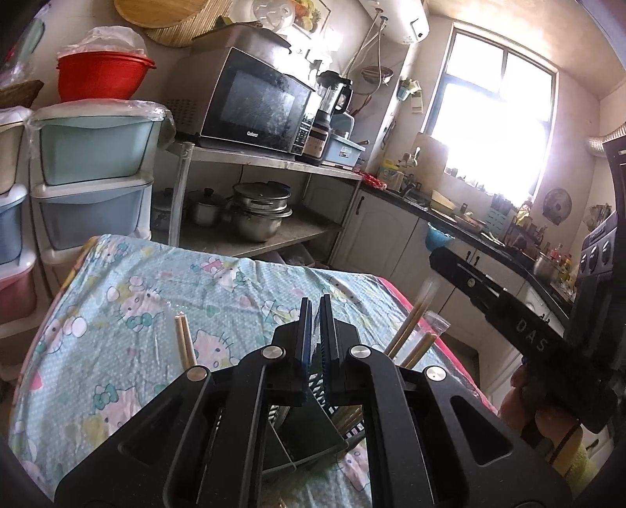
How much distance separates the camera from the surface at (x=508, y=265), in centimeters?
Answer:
approximately 108.3 cm
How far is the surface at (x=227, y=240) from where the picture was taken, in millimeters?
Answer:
approximately 880 mm
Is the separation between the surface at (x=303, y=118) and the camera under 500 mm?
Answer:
no
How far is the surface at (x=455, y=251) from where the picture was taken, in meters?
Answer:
approximately 1.242 m
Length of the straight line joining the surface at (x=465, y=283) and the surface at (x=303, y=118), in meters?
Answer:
approximately 0.848 m
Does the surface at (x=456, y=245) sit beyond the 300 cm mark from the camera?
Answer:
no
